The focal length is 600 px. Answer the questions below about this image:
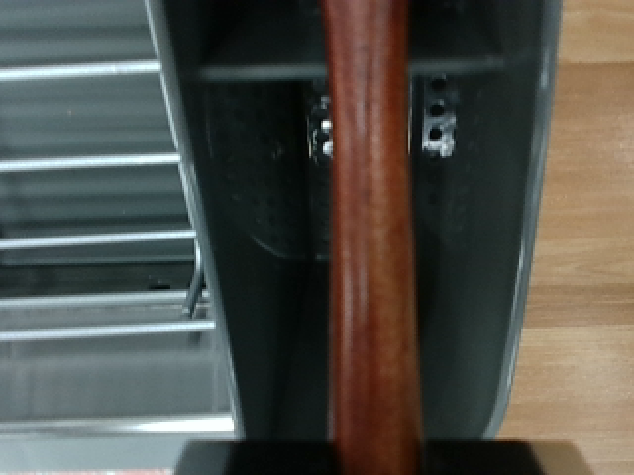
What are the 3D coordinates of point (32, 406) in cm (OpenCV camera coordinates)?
(-8.7, 5.0, 18.0)

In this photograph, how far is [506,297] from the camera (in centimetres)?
10.9

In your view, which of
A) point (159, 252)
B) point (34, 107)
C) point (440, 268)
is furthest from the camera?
point (159, 252)

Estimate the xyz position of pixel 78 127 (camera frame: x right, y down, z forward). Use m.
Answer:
(-0.089, -0.039, 0.218)

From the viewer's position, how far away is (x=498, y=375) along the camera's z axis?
11.6 cm

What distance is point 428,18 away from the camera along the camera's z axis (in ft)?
0.336

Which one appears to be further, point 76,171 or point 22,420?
point 76,171

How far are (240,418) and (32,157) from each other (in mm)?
151

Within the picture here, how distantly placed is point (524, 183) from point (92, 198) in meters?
0.184

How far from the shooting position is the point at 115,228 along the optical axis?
9.43 inches

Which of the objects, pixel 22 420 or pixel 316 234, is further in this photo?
pixel 316 234

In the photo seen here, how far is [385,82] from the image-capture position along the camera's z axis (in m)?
0.090

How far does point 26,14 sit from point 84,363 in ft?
0.376

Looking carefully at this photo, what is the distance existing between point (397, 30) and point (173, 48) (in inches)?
1.30

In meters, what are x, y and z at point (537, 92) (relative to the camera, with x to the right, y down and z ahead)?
(0.030, -0.020, 0.086)

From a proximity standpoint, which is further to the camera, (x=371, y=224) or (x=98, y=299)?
(x=98, y=299)

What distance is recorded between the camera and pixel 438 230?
17.8cm

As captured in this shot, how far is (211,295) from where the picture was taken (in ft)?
0.355

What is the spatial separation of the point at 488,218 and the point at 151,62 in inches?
4.84

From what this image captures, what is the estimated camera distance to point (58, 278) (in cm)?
24.2

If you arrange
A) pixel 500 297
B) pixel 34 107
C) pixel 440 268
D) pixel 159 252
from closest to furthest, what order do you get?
pixel 500 297, pixel 440 268, pixel 34 107, pixel 159 252

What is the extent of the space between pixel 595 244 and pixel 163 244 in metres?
0.195

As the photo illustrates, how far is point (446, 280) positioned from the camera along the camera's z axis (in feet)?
0.527
